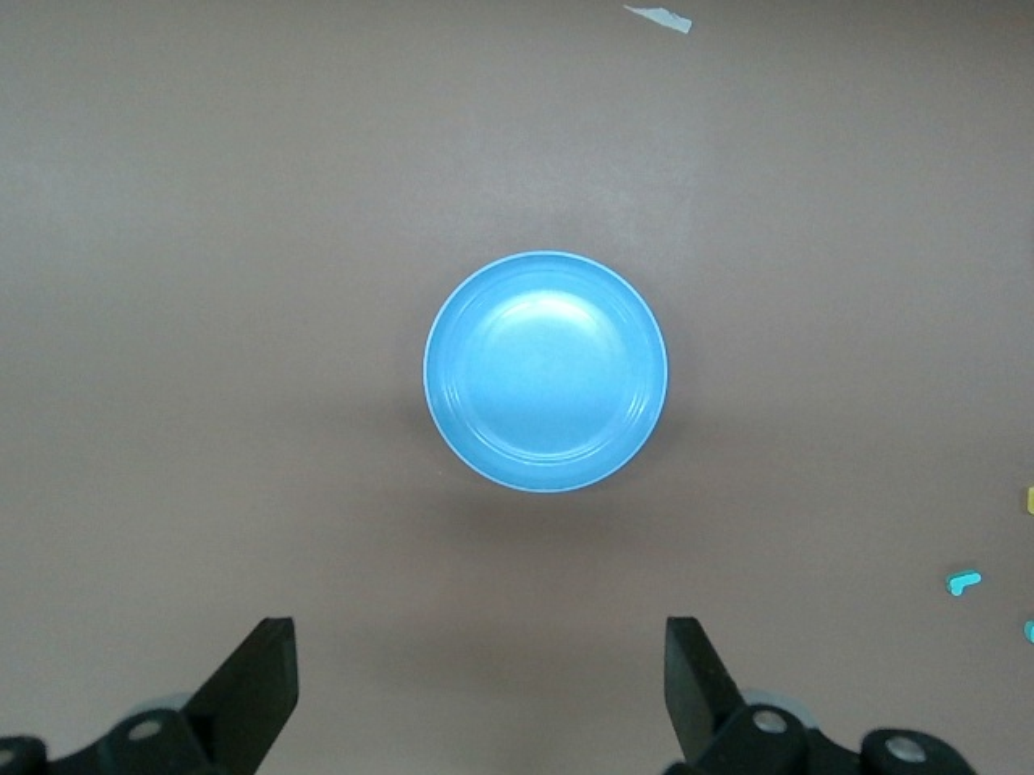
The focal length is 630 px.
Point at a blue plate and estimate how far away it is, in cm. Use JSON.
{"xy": [543, 359], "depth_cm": 52.7}
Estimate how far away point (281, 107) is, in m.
0.51
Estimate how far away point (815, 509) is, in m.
0.53
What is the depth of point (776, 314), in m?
0.51
